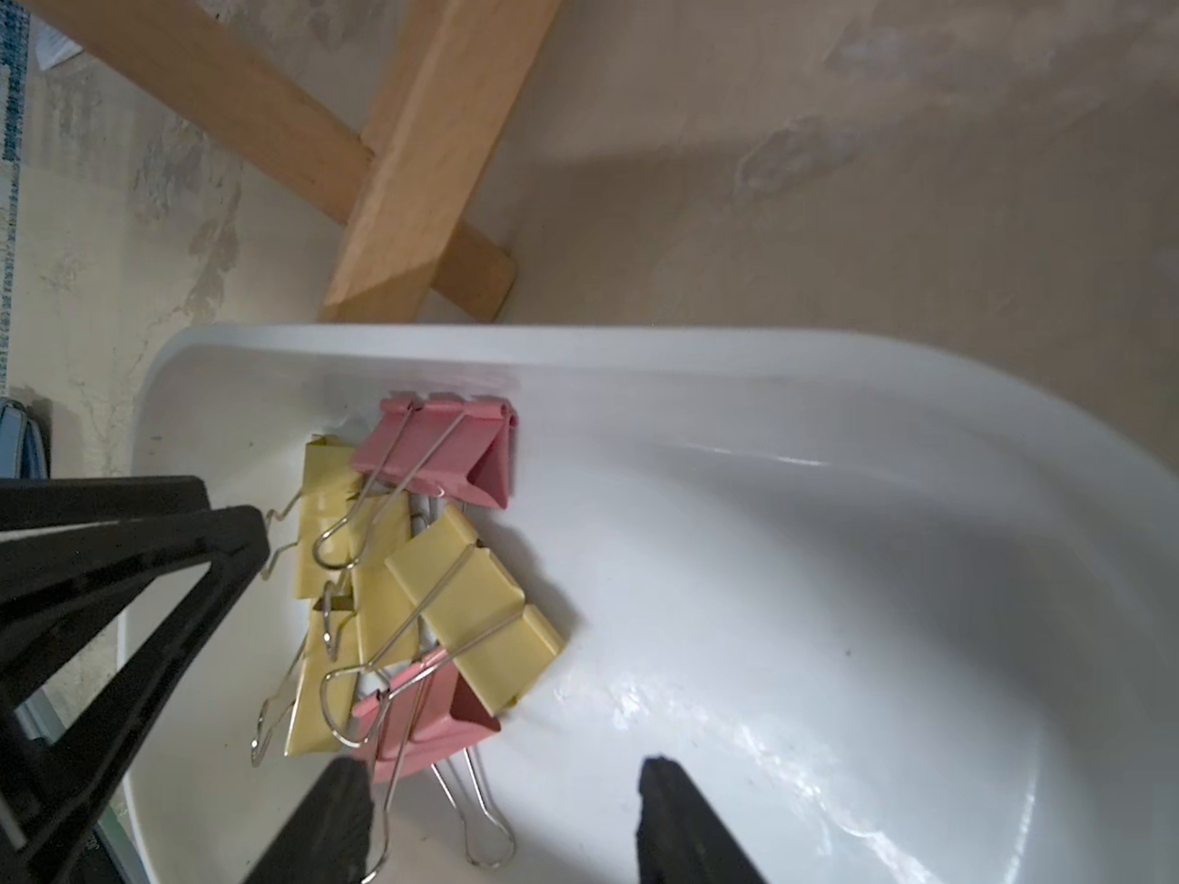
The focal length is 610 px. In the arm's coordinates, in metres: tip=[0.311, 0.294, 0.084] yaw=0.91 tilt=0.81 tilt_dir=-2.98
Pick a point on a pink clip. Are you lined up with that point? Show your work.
Pink clip: at (449, 427)
Spot straight below the gripper: (679, 685)
Offset right in the picture ≈ -0.062 m
Offset up in the picture ≈ 0.062 m
Picture right, in the arm's axes = (cos(yaw), sin(yaw)) = (cos(0.91), sin(0.91)) = (0.614, 0.790)
Picture up, in the arm's axes = (-sin(yaw), cos(yaw)) = (-0.790, 0.614)
Move = offset right × picture right + offset up × picture up = -0.062 × (0.614, 0.790) + 0.062 × (-0.790, 0.614) = (-0.087, -0.011) m
Goal = tip + move = (0.311, 0.294) + (-0.087, -0.011) = (0.224, 0.283) m
Length of the move = √((-0.087)² + (-0.011)²) = 0.088 m
Lined up (within 0.02 m)? 0.088 ≥ 0.02, so no
